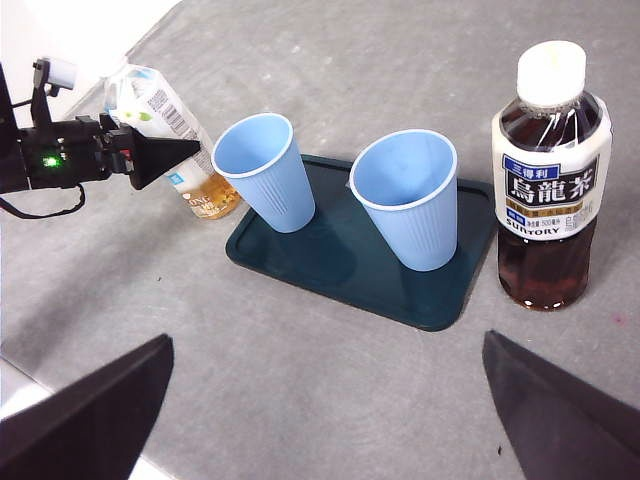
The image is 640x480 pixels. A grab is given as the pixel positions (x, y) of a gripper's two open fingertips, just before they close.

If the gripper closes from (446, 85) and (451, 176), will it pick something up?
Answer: No

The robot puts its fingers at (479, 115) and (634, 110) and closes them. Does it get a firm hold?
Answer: Yes

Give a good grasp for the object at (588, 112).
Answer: [[487, 121], [623, 111]]

